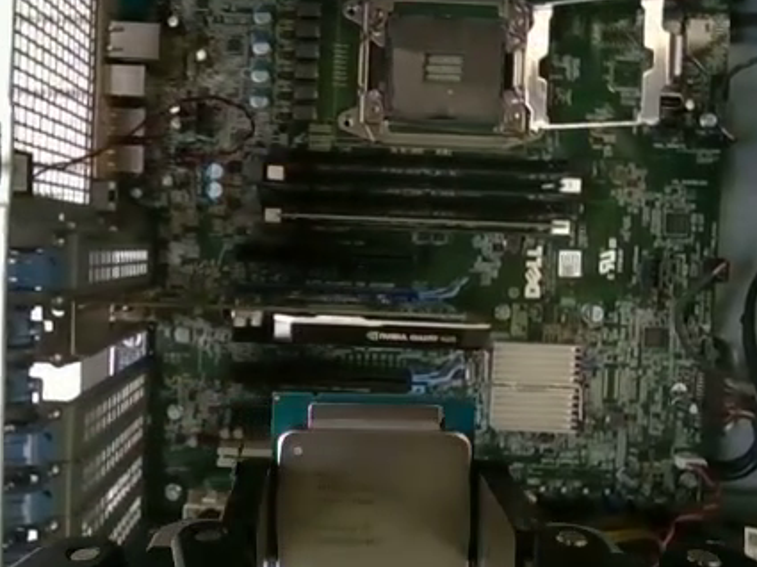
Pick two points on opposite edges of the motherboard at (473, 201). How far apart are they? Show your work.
True span: about 30.1 cm
Edges: (127, 201), (718, 201)
Span in the image = 718 - 127 = 591 px
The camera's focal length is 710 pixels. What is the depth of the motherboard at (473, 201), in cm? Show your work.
Distance from the camera = focal length * true span / span in the image = 710 * 30.1 / 591 = 36.2 cm
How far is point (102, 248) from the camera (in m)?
0.279
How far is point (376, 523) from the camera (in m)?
0.156
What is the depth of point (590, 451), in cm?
36.2
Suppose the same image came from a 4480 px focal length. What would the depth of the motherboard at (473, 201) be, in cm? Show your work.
Distance from the camera = focal length * true span / span in the image = 4480 * 30.1 / 591 = 228.2 cm
